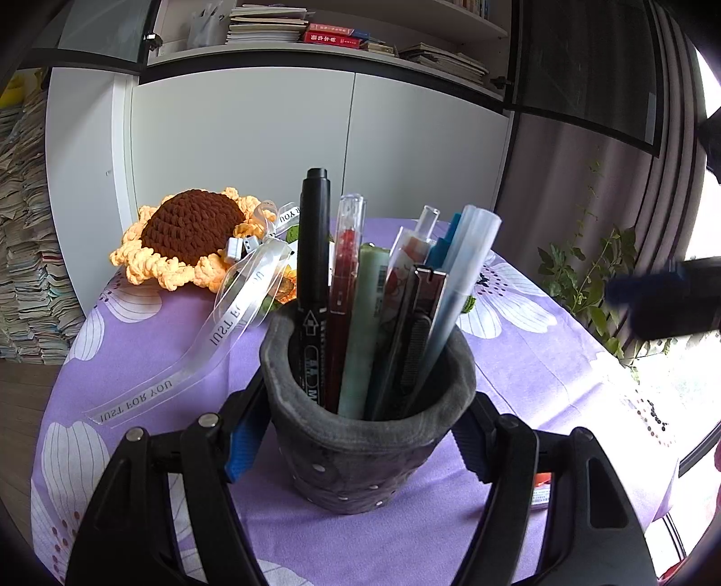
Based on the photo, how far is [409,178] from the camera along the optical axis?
68.3 cm

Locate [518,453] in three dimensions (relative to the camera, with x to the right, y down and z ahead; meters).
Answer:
(0.043, 0.043, 0.057)

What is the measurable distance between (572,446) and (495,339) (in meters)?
0.20

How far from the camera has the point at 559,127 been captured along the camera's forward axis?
0.56 m

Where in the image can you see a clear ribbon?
(225, 325)

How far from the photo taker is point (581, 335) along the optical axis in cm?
26.3

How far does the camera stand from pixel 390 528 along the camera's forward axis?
0.345ft

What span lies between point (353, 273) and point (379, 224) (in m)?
0.39

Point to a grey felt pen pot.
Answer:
[370, 433]

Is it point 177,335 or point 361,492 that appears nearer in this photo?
point 361,492

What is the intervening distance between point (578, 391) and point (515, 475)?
0.22m

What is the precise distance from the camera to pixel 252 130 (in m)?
0.49

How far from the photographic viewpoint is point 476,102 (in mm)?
619

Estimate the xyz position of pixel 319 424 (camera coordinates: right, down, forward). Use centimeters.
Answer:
(-1.1, 3.3, 6.3)

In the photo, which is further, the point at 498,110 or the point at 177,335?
the point at 498,110

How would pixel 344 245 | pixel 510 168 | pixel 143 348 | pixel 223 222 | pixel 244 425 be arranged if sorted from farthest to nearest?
pixel 510 168 → pixel 223 222 → pixel 143 348 → pixel 344 245 → pixel 244 425

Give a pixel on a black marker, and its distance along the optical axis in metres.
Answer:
[313, 289], 0.090 metres

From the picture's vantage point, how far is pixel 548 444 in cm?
6.3

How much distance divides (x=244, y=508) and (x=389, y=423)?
11.1 cm

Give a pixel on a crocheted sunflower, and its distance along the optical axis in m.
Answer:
(189, 235), 0.233 m

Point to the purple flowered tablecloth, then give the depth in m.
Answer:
(135,343), 0.179 m

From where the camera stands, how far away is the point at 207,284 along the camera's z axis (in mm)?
234
